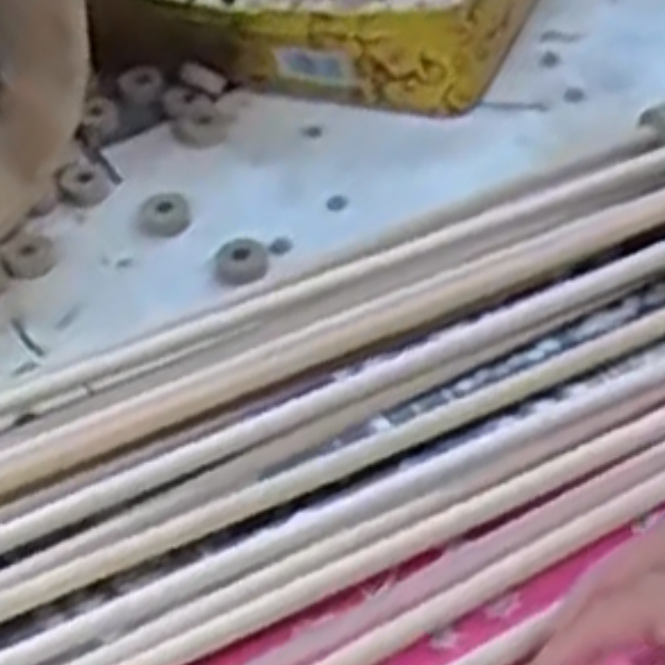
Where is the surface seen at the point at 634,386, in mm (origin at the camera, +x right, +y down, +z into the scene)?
(125, 22, 615)

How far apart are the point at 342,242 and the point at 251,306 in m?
0.065

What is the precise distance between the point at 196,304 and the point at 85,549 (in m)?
0.149

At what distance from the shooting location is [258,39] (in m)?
0.779

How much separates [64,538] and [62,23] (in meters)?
0.246

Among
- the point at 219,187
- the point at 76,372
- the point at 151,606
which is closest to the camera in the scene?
the point at 151,606

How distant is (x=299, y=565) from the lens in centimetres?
56.4

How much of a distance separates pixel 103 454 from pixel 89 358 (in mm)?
58

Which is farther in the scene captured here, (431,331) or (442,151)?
(442,151)

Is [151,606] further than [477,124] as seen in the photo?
No

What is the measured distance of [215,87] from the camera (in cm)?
79.8

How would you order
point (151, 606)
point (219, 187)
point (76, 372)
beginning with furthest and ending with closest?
point (219, 187), point (76, 372), point (151, 606)

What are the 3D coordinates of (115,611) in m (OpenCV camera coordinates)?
(-0.084, 0.107, 0.555)

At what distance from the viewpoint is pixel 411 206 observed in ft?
2.413

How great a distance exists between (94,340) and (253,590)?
0.166 metres

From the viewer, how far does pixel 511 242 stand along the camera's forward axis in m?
0.686

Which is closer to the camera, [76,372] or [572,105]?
[76,372]

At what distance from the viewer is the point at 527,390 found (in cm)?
63.0

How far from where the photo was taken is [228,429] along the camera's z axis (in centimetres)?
63.0

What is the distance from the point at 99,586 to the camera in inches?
22.28

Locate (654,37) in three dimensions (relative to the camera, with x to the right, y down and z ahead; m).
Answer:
(0.179, -0.164, 0.834)

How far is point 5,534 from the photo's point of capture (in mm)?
582

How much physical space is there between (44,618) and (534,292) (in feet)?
0.878
